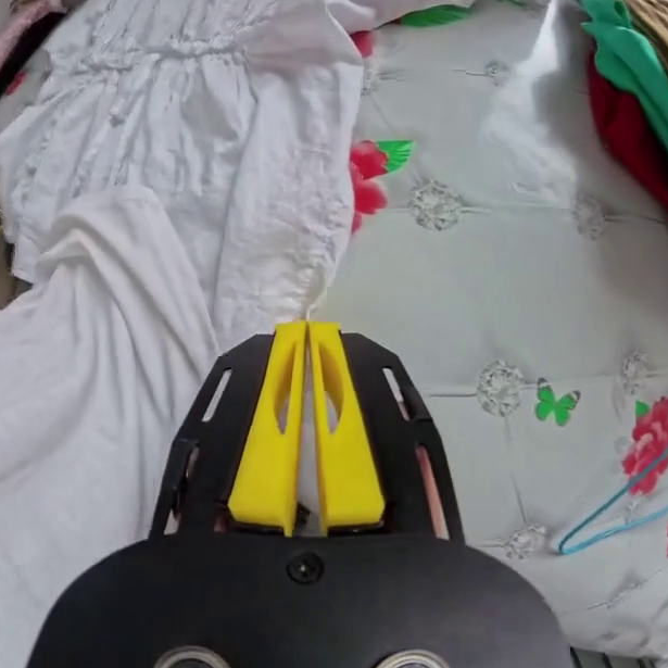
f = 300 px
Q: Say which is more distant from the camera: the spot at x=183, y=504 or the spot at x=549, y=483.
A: spot at x=549, y=483
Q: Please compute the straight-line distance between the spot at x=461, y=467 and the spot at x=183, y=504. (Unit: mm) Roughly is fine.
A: 144
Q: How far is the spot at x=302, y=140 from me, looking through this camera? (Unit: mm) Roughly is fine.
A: 158
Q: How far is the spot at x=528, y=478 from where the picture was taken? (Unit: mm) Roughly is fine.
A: 146
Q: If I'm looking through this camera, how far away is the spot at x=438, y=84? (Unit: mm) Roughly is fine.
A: 153
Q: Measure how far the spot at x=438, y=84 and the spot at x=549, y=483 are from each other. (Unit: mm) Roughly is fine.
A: 252
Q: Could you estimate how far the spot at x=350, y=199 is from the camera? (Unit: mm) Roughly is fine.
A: 156
